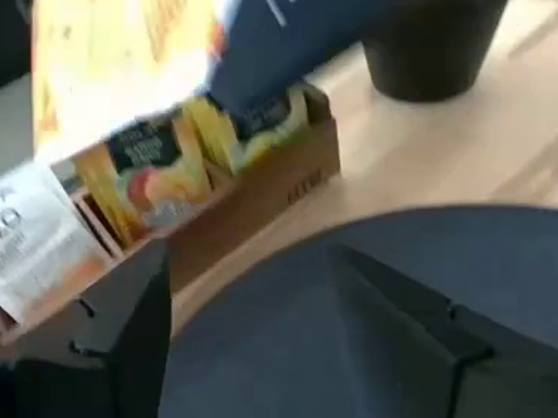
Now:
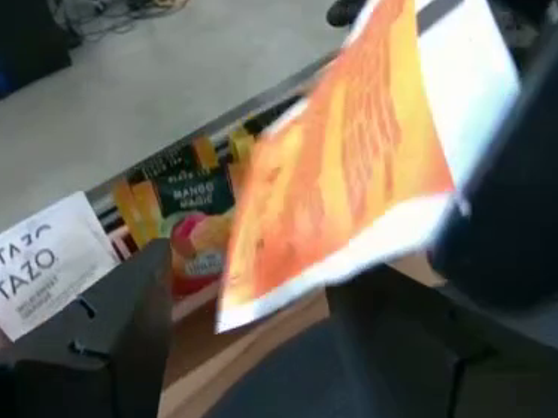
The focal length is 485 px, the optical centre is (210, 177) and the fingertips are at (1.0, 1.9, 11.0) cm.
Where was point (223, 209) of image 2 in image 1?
[170, 161]
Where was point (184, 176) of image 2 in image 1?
[133, 134]
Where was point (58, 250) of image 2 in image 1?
[25, 211]
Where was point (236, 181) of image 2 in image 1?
[182, 135]
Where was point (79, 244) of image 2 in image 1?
[45, 207]
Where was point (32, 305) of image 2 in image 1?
[2, 261]
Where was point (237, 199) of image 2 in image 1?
[183, 151]
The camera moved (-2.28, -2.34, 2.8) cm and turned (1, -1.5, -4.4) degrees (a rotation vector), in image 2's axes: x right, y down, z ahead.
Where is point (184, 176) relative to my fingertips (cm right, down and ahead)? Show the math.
Same point in image 1: (133, 134)
Lens distortion: small
Corrected for the turn = (133, 134) rotated by (-1, 1.5, 4.4) degrees = (149, 137)
Parallax in y = 137 - 176 = -39 px
Pixels from centre = 137 - 177 = -40 px
Depth = (focal length * move down - pixels from centre * move ahead) / parallax = (485 * (-2.34) - (-40) * 2.8) / (-39) = (-1134.9 - (-112)) / (-39) = -1022.9 / (-39) = 26.2 cm
Right of the camera = (x - centre x) * depth / focal length = (184 - 210) * 26.2 / 485 = -1.4 cm
Down from the camera = (y - centre y) * depth / focal length = (176 - 177) * 26.2 / 485 = -0.1 cm
From the fingertips = (right, down, depth) - fingertips = (-1.4, -0.1, 26.2) - (1.0, 1.9, 11.0) = (-2.4, -2.0, 15.2) cm
If I closed now, would that point be between the fingertips? no
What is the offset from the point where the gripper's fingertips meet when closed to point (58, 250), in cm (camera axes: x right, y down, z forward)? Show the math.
Same point in image 1: (25, 211)
Lens distortion: small
Corrected for the turn = (25, 211) rotated by (-1, 1.5, 4.4) degrees = (37, 205)
Parallax in y = 205 - 250 = -45 px
Pixels from centre = 205 - 177 = 28 px
Depth = (focal length * move down - pixels from centre * move ahead) / parallax = (485 * (-2.34) - 28 * 2.8) / (-45) = (-1134.9 - 78.4) / (-45) = -1213.3 / (-45) = 27.0 cm
Right of the camera = (x - centre x) * depth / focal length = (58 - 210) * 27.0 / 485 = -8.5 cm
Down from the camera = (y - centre y) * depth / focal length = (250 - 177) * 27.0 / 485 = 4.1 cm
From the fingertips = (right, down, depth) - fingertips = (-8.5, 4.1, 27.0) - (1.0, 1.9, 11.0) = (-9.5, 2.2, 16.0) cm
If I closed now, would that point be between the fingertips? no
